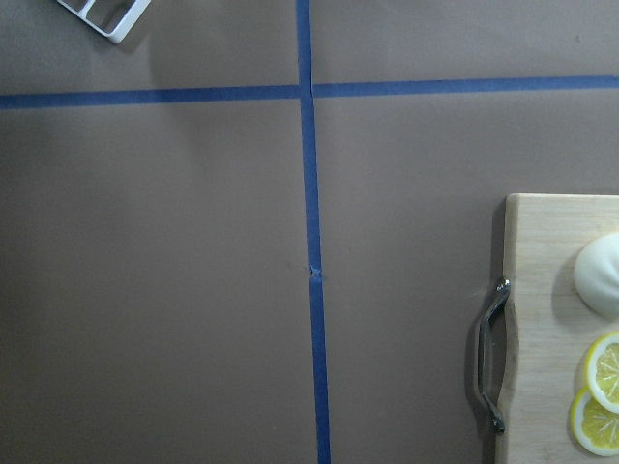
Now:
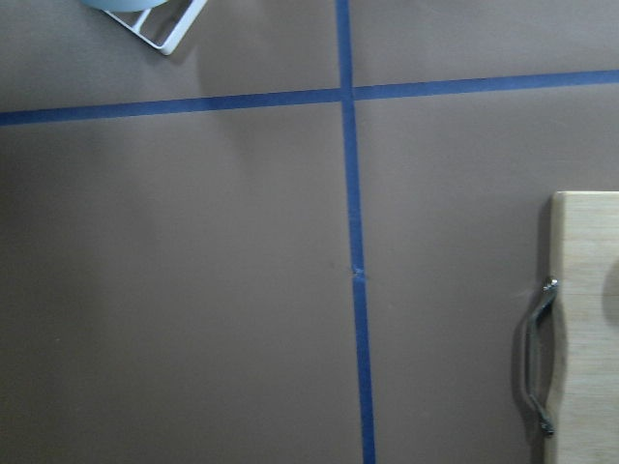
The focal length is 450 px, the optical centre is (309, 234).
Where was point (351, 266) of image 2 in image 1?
[308, 266]
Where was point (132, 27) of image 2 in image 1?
[79, 12]
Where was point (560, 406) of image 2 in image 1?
[511, 403]
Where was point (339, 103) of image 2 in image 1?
[298, 100]
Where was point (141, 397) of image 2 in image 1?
[87, 404]
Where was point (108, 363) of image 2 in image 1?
[51, 369]
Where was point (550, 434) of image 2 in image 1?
[501, 431]
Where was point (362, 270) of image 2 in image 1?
[319, 270]
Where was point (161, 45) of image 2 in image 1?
[109, 33]
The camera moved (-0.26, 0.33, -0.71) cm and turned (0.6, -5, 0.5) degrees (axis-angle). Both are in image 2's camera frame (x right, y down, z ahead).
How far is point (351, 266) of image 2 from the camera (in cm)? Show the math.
Same point in image 1: (308, 266)
Lens distortion: small
Without the rotation = (308, 266) rotated by (-0.6, 5, -0.5) degrees = (348, 271)
Disparity in y = 271 - 266 = 5 px, too small to triangulate
Depth by eye ≈ 33.9 cm
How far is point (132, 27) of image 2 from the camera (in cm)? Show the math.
Same point in image 1: (79, 12)
Lens distortion: small
Without the rotation = (79, 12) rotated by (-0.6, 5, -0.5) degrees = (126, 28)
Disparity in x = 126 - 132 = -6 px, too small to triangulate
Depth by eye ≈ 33.5 cm
